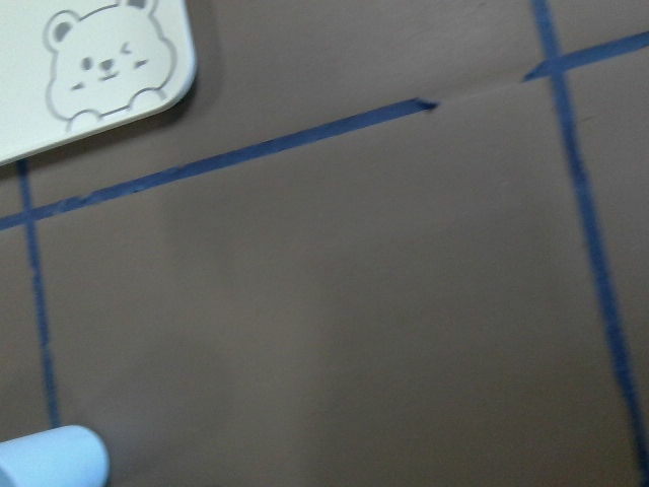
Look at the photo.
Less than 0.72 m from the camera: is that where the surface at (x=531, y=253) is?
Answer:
yes
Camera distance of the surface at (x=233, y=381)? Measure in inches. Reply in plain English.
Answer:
The surface at (x=233, y=381) lies at roughly 13.0 in from the camera.
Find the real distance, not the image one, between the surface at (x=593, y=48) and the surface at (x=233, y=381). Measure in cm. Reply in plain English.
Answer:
The direct distance between the surface at (x=593, y=48) and the surface at (x=233, y=381) works out to 32.1 cm.
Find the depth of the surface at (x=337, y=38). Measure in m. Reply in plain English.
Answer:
From the lens, the surface at (x=337, y=38) is about 0.325 m away.
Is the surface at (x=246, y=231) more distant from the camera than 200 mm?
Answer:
yes
